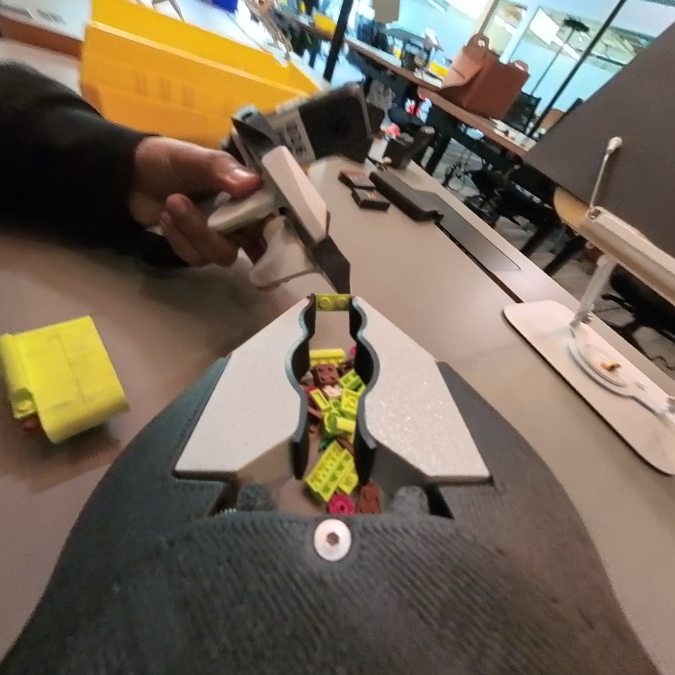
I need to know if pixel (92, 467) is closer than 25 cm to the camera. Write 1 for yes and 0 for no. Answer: 1
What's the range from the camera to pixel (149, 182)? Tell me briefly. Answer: Roughly 21.0 cm.
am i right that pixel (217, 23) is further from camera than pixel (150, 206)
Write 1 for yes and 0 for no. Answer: 1
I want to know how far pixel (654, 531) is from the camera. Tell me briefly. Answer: It's roughly 25.2 cm from the lens.
